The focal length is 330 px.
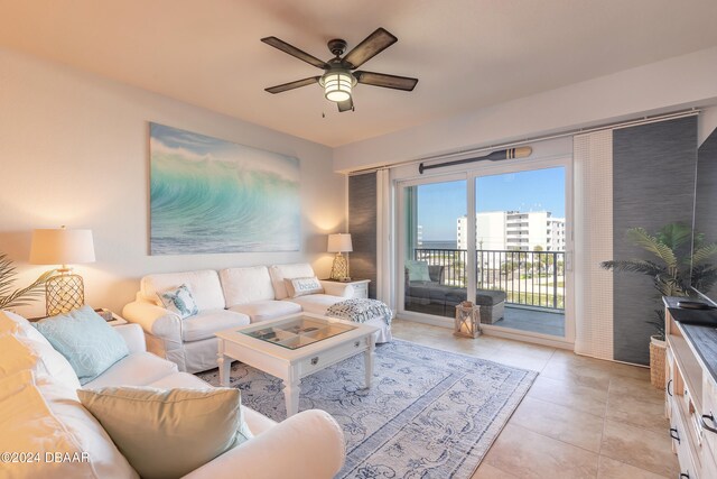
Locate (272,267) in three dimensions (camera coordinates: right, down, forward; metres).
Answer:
(-1.07, 0.35, 4.07)

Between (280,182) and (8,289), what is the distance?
8.88 ft

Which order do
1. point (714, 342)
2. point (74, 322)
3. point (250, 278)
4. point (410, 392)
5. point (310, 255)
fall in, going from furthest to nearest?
1. point (310, 255)
2. point (250, 278)
3. point (410, 392)
4. point (74, 322)
5. point (714, 342)

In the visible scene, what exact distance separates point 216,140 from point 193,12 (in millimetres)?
1723

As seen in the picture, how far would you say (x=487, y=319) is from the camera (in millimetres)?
4020

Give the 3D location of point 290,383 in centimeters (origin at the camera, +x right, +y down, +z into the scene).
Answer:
(-40, 84, 192)

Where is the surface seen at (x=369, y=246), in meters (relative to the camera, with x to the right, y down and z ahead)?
(0.16, 0.10, 4.99)

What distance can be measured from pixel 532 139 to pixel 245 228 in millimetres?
3394

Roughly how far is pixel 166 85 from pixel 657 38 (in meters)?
4.00

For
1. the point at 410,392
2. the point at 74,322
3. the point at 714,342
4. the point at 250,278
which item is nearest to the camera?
the point at 714,342

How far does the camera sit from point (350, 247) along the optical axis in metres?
4.78

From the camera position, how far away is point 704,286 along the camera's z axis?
7.08ft

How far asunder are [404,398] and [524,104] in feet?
9.91

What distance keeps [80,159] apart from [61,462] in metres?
3.09

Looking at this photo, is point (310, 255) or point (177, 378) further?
point (310, 255)

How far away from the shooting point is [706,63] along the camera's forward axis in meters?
2.48

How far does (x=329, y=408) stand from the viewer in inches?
87.8

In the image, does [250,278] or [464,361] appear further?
[250,278]

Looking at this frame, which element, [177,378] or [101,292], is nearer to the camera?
[177,378]

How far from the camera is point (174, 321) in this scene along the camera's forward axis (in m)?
2.60

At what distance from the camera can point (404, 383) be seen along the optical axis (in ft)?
8.66

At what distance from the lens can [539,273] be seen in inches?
150

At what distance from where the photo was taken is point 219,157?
370cm
